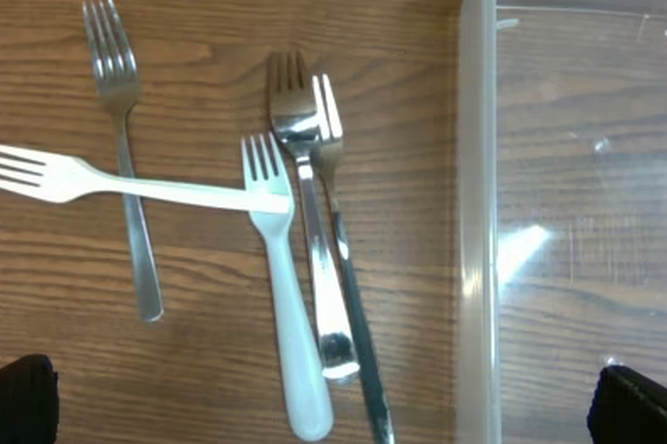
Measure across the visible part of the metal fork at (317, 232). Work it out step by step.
Actual span ≈ 18.6 cm
Edge pixels: (282, 56), (347, 380)
Span in pixels = sqrt((347 - 282)^2 + (380 - 56)^2) = 330 px
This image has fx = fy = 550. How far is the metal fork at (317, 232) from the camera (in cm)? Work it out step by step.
Depth = focal length * actual span / span in pixels = 550 * 18.6 / 330 = 31.0 cm
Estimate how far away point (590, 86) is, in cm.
32.3
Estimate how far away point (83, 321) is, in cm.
29.0
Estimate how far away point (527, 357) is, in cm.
28.6
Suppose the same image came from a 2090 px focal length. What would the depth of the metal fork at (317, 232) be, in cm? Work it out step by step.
Depth = focal length * actual span / span in pixels = 2090 * 18.6 / 330 = 117.8 cm
